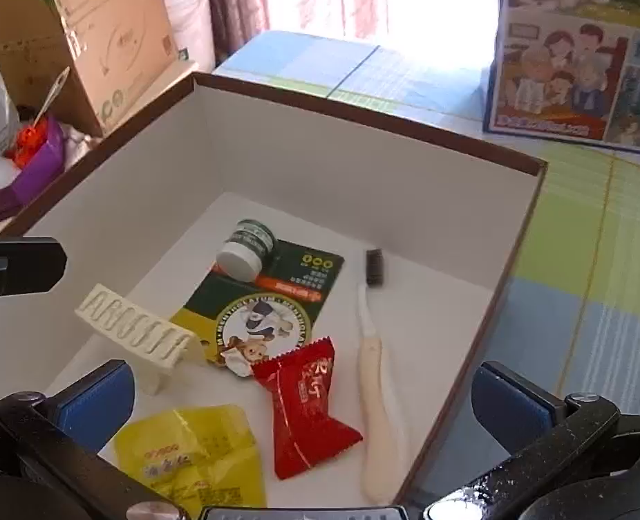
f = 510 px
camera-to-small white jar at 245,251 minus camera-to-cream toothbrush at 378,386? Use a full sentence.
How much farther the small white jar at 245,251 is than the cream toothbrush at 378,386 from the camera: 1.9in.
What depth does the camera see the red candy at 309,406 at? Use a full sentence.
In this image, the depth of the red candy at 309,406 is roughly 10.6in.
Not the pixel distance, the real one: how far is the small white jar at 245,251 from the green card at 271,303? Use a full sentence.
Going straight from the small white jar at 245,251 to the green card at 271,303 covers 1.5in.
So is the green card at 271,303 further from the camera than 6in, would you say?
Yep
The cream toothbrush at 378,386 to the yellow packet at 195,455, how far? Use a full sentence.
A straight line from the cream toothbrush at 378,386 to the yellow packet at 195,455 would be 4.4in long.
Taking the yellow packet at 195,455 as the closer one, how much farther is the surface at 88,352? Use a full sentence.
The surface at 88,352 is farther from the camera than the yellow packet at 195,455 by 2.7in.
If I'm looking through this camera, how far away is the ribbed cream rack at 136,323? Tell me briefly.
The depth of the ribbed cream rack at 136,323 is 11.7in.
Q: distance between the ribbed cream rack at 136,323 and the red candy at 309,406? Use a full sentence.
distance from the ribbed cream rack at 136,323 to the red candy at 309,406 is roughly 4.5in
